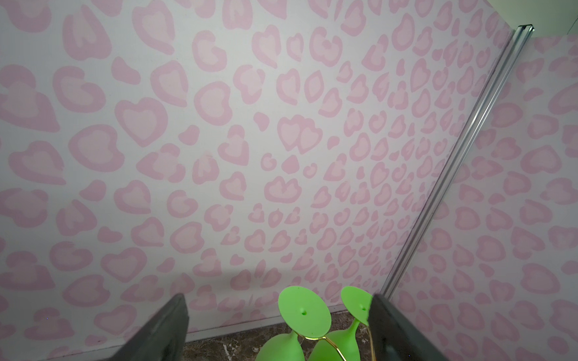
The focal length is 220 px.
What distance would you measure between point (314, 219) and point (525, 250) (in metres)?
0.586

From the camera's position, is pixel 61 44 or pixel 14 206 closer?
pixel 61 44

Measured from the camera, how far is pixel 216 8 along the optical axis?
0.347m

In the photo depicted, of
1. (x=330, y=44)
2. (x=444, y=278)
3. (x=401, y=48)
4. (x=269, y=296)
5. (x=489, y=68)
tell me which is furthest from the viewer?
(x=444, y=278)

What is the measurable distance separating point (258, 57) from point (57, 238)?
0.449 m

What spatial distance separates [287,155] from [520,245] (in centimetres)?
70.4

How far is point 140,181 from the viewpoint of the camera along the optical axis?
37.7 cm

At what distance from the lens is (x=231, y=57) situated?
1.255 feet

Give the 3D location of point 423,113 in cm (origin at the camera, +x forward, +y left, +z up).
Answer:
(66.6, -38.5, 18.2)

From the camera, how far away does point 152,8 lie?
1.015 ft

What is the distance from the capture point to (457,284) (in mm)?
762

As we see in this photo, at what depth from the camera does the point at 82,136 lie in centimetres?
31.7

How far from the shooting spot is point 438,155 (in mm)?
768

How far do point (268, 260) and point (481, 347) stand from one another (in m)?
0.692

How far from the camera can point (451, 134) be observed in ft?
2.484

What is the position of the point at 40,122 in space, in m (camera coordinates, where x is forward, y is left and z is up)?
(0.289, 0.350, 0.076)

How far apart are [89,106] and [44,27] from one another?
95 millimetres

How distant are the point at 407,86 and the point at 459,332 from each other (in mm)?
737

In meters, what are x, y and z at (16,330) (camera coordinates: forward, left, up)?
(0.362, 0.483, -0.249)

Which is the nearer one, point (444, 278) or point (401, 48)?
point (401, 48)

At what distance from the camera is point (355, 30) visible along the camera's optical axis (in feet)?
1.571

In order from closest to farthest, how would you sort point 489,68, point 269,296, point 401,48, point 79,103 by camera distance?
point 79,103 → point 401,48 → point 269,296 → point 489,68
